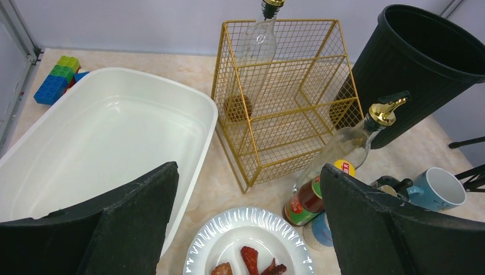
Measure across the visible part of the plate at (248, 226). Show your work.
Actual span ≈ 18.7 cm
Opposite edges: (193, 240), (303, 240)
Span in pixels = 303 - 193 = 110 px
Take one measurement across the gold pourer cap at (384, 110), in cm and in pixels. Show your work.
Actual span ≈ 4.1 cm
Opposite edges: (377, 122), (396, 93)
Span in pixels = sqrt((396 - 377)^2 + (122 - 93)^2) = 35 px
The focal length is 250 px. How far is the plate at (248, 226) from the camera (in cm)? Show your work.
Depth = focal length * actual span / span in pixels = 250 * 18.7 / 110 = 42.5 cm
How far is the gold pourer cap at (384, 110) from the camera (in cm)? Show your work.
Depth = focal length * actual span / span in pixels = 250 * 4.1 / 35 = 29.3 cm
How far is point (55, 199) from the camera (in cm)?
41.0
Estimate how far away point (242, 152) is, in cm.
54.9
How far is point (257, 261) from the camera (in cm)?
40.5
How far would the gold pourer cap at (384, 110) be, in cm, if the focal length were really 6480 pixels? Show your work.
Depth = focal length * actual span / span in pixels = 6480 * 4.1 / 35 = 759.1 cm
